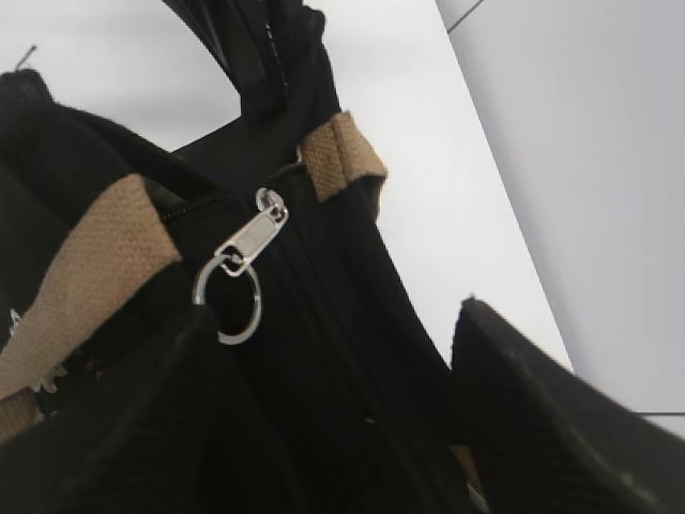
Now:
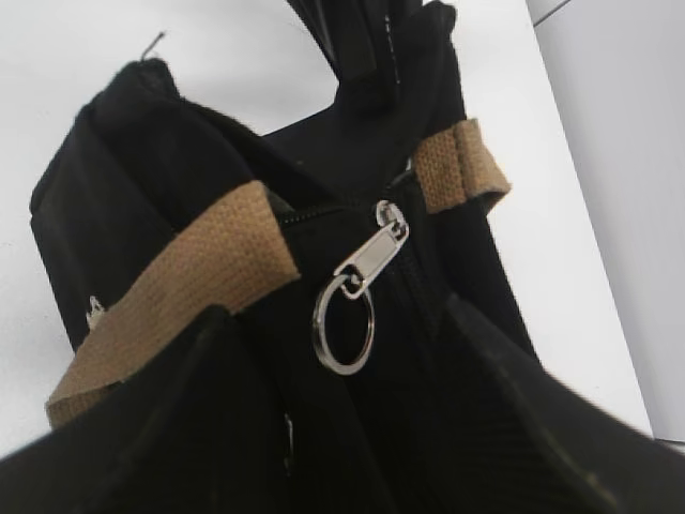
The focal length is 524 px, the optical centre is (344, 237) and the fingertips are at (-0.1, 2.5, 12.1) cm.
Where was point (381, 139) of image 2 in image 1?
[273, 138]
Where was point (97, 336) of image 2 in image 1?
[15, 343]
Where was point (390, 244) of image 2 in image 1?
[269, 226]
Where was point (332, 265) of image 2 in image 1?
[214, 247]
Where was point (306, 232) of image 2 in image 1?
[193, 221]
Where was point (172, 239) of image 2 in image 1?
[66, 236]
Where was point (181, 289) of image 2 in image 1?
[79, 284]
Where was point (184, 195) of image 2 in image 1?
[72, 194]
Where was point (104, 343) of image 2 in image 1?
[21, 348]
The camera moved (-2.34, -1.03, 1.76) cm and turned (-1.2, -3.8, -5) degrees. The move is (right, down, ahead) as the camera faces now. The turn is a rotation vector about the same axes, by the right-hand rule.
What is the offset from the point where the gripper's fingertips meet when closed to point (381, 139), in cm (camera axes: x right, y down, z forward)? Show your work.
Same point in image 1: (273, 138)
Lens distortion: small
Without the rotation = (273, 138) rotated by (1.2, 3.8, 5) degrees = (317, 123)
Disparity in x = 317 - 381 = -64 px
Pixels from centre = 317 - 344 = -27 px
Depth = (focal length * move right - pixels from centre * move ahead) / disparity = (524 * (-2.34) - (-27) * 1.76) / (-64) = (-1226.16 - (-47.52)) / (-64) = -1178.64 / (-64) = 18.4 cm
Right of the camera = (x - centre x) * depth / focal length = (381 - 344) * 18.4 / 524 = 1.3 cm
Down from the camera = (y - centre y) * depth / focal length = (139 - 237) * 18.4 / 524 = -3.4 cm
From the fingertips = (right, down, depth) - fingertips = (1.3, -3.4, 18.4) - (-0.1, 2.5, 12.1) = (1.4, -5.9, 6.3) cm
Would closing now pinch that exact spot? no
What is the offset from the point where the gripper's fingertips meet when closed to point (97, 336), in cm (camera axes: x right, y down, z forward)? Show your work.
Same point in image 1: (15, 343)
Lens distortion: small
Without the rotation = (15, 343) rotated by (1.2, 3.8, 5) degrees = (55, 301)
Disparity in x = 55 - 97 = -42 px
Pixels from centre = 55 - 344 = -289 px
Depth = (focal length * move right - pixels from centre * move ahead) / disparity = (524 * (-2.34) - (-289) * 1.76) / (-42) = (-1226.16 - (-508.64)) / (-42) = -717.52 / (-42) = 17.1 cm
Right of the camera = (x - centre x) * depth / focal length = (97 - 344) * 17.1 / 524 = -8.1 cm
Down from the camera = (y - centre y) * depth / focal length = (336 - 237) * 17.1 / 524 = 3.2 cm
From the fingertips = (right, down, depth) - fingertips = (-8.1, 3.2, 17.1) - (-0.1, 2.5, 12.1) = (-8.0, 0.7, 5.0) cm
Would closing now pinch that exact spot? no
